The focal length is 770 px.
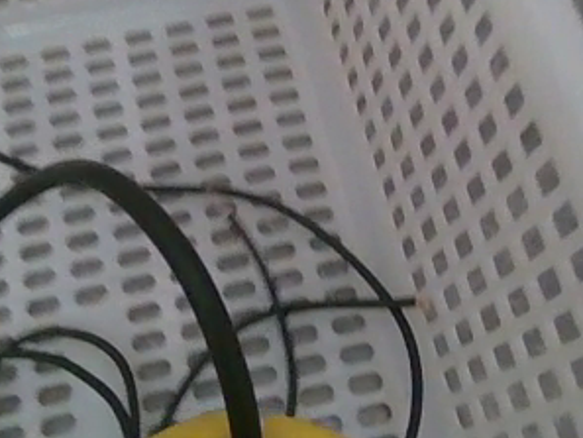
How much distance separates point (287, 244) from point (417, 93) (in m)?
0.067

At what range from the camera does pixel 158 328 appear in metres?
0.246

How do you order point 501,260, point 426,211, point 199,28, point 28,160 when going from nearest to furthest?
point 501,260, point 426,211, point 28,160, point 199,28

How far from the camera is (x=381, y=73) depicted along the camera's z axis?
0.243 meters

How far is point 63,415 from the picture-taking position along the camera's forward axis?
0.235 m

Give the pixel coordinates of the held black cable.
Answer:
[185, 264]

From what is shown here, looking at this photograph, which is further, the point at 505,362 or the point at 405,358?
the point at 405,358

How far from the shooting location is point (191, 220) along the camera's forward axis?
0.848 ft

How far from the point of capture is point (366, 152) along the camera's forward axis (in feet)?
0.849

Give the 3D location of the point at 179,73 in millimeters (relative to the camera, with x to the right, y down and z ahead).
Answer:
(-41, -54, 278)

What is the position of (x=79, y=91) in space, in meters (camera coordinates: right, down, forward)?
(-0.077, -0.047, 0.275)

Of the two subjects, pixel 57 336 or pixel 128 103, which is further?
pixel 128 103

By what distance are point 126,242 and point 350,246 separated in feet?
0.244

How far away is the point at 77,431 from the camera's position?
23.4 centimetres

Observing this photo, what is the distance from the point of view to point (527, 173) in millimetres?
183

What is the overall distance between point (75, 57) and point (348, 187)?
0.112 meters

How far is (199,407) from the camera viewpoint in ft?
0.778

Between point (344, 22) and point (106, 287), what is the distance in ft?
0.393
